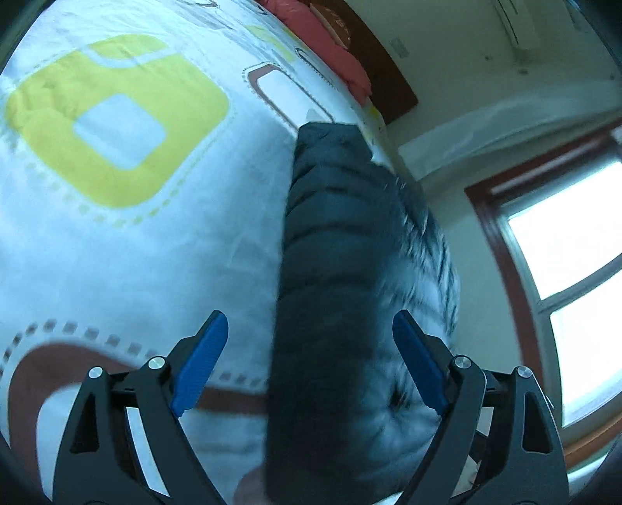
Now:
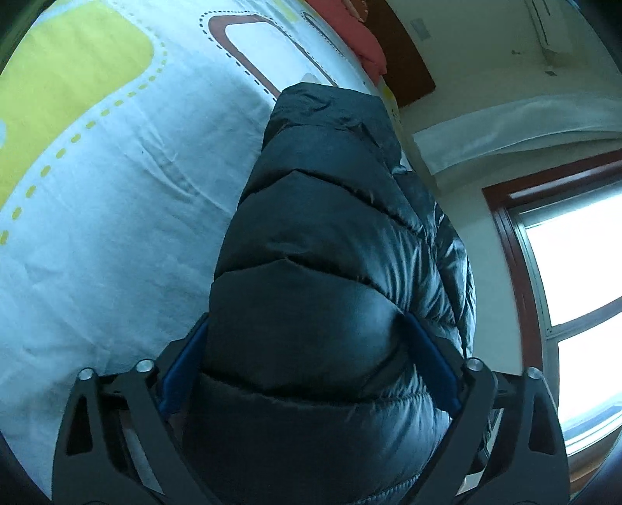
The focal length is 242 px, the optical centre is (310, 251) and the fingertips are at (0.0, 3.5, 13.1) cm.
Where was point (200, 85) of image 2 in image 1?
[258, 124]
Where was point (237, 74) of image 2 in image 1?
[273, 117]
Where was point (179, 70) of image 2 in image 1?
[246, 114]
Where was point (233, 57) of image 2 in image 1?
[268, 105]
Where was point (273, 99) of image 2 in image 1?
[295, 135]
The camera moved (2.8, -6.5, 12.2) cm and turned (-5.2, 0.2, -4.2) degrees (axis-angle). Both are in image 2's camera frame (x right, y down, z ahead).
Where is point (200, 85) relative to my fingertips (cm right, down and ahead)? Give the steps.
In image 1: (258, 124)
Lens distortion: too large to triangulate
Estimated depth ≈ 13.6 cm
Right of the camera ≈ -8.3 cm
Down from the camera ≈ -12.6 cm
From the fingertips = (right, down, depth) - fingertips = (-8.3, -12.6, 13.6) - (0.0, 3.5, 13.1) = (-8.3, -16.1, 0.5) cm
Between the fingers? no
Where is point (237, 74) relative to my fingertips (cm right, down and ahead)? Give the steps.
In image 1: (273, 117)
Lens distortion: too large to triangulate
Estimated depth ≈ 17.2 cm
Right of the camera ≈ -6.8 cm
Down from the camera ≈ -16.5 cm
From the fingertips = (right, down, depth) - fingertips = (-6.8, -16.5, 17.2) - (0.0, 3.5, 13.1) = (-6.8, -20.0, 4.1) cm
Between the fingers? no
